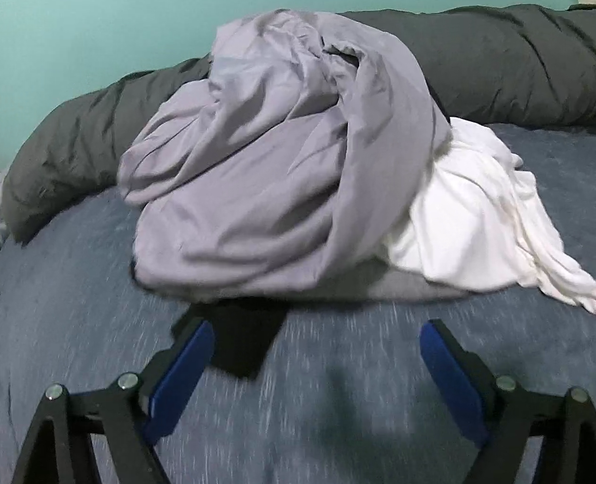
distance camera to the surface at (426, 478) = 12.4 centimetres.
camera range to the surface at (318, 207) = 18.1 centimetres.
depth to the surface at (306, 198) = 17.8 centimetres.
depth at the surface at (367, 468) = 14.1 centimetres.
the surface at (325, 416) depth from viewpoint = 17.4 centimetres.
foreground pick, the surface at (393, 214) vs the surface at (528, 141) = The surface at (393, 214).
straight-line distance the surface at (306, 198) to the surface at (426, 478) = 19.9 centimetres.
